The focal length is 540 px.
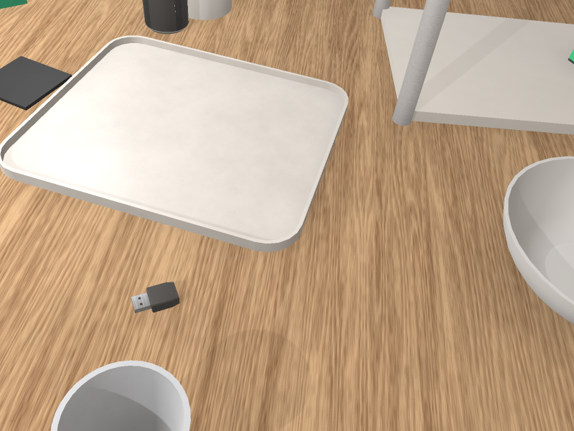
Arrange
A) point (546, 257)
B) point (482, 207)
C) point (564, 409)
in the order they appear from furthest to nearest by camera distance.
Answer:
point (482, 207) > point (546, 257) > point (564, 409)

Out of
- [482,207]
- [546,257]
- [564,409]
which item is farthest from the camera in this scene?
[482,207]

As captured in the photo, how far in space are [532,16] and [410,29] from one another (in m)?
0.221

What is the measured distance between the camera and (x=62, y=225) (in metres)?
0.439

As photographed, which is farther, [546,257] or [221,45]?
[221,45]

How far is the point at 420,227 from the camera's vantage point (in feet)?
1.555

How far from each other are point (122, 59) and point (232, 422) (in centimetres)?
42.9

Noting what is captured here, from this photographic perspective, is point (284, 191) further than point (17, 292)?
Yes

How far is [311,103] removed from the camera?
0.580 m

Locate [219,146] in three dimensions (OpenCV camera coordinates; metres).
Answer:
(-0.066, -0.067, 0.518)

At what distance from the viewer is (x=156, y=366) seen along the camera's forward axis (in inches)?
11.09

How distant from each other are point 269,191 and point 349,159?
0.314 ft

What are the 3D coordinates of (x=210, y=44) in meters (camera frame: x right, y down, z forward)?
(-0.092, -0.206, 0.646)

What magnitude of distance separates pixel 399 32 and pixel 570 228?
0.336m

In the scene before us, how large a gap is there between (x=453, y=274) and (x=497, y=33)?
0.414m

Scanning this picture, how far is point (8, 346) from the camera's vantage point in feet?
1.195

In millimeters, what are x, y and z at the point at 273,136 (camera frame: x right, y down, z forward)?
(-13, -79, 536)

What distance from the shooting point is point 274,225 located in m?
0.456

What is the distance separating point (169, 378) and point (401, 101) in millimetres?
386

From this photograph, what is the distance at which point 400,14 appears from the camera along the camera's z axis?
71.7cm

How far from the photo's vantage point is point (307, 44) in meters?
0.668

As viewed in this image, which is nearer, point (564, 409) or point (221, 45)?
point (564, 409)

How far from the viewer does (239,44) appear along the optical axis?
653mm
